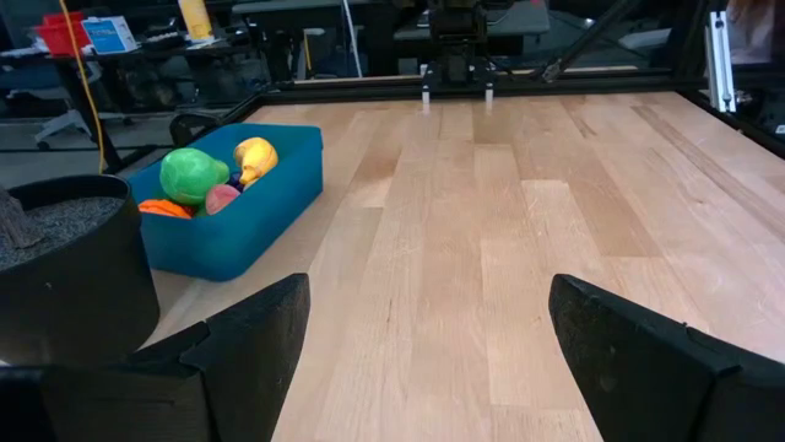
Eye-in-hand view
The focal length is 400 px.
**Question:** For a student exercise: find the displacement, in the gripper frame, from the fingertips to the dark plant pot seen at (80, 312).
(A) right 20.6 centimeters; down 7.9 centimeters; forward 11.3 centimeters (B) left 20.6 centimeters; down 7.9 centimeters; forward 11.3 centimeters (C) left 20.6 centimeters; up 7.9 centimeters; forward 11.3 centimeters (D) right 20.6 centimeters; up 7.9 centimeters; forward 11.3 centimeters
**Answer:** (B) left 20.6 centimeters; down 7.9 centimeters; forward 11.3 centimeters

